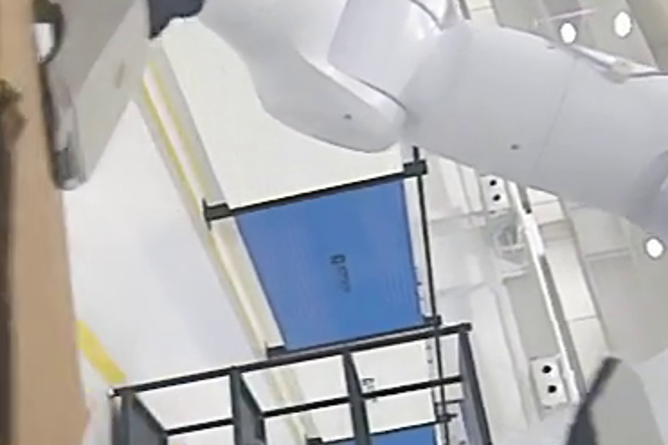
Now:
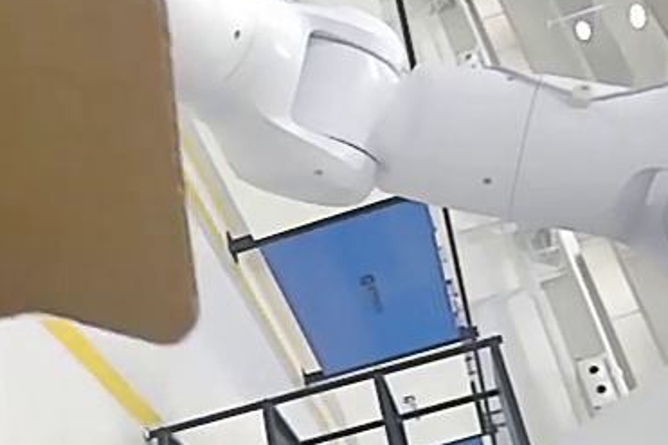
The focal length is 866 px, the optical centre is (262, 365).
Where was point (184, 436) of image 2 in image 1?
[148, 398]
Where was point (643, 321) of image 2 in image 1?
[599, 326]
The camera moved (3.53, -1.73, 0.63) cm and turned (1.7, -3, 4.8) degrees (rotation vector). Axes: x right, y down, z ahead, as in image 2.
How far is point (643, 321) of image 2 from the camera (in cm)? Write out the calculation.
Match in image 1: (599, 326)
Lens distortion: small
With the camera's turn undone = (599, 326) rotated by (-1.7, 3, -4.8) degrees = (648, 321)
Disparity in x = 648 - 643 = 5 px, too small to triangulate
Estimated depth: about 523.9 cm
